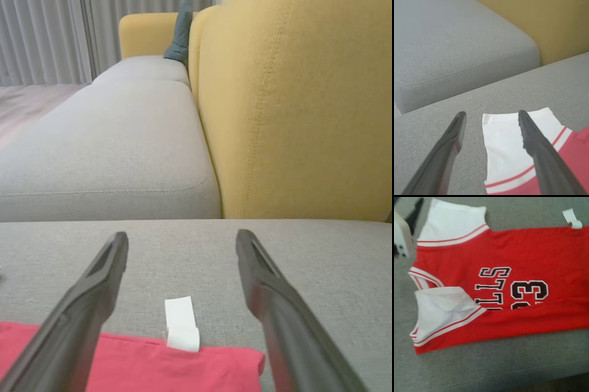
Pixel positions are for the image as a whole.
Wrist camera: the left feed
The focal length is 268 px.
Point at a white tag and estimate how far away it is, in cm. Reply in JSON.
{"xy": [182, 329], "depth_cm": 22.6}
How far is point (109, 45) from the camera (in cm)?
311.4
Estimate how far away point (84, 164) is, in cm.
56.7
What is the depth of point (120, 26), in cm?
234.9
